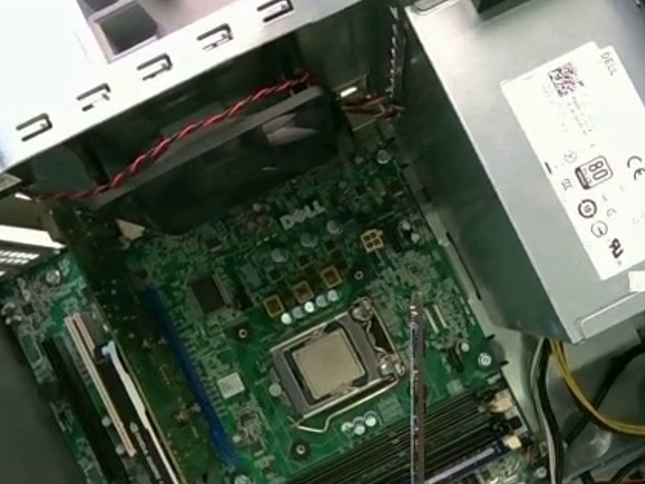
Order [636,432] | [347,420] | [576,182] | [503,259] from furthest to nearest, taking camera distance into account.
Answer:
[347,420]
[636,432]
[503,259]
[576,182]

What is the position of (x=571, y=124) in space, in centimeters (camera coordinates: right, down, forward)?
(8.8, -4.2, 21.2)

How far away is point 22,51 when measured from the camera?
401 millimetres

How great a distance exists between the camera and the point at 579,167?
8.27 inches

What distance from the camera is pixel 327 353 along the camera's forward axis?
346 millimetres

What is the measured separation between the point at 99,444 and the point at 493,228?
25.5 cm

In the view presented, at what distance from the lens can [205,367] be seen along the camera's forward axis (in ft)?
1.171

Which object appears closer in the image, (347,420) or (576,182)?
(576,182)

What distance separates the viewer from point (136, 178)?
0.222m

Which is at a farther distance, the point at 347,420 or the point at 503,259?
the point at 347,420

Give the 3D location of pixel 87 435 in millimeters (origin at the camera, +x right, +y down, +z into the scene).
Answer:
(-133, 110, 353)

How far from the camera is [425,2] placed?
0.221m

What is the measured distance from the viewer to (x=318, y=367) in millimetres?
346

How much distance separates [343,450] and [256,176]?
0.165m

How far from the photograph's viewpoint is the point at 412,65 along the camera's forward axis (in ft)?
0.812

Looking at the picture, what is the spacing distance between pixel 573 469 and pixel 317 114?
0.820 feet

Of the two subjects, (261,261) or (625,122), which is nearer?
(625,122)

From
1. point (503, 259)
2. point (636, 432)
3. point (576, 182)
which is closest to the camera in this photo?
point (576, 182)

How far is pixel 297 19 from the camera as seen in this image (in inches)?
8.27

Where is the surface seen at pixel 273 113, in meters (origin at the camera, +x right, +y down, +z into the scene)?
(-0.017, -0.045, 0.221)

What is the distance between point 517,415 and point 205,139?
0.238 m

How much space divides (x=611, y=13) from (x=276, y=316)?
0.752ft

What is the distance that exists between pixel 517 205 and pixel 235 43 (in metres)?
0.110
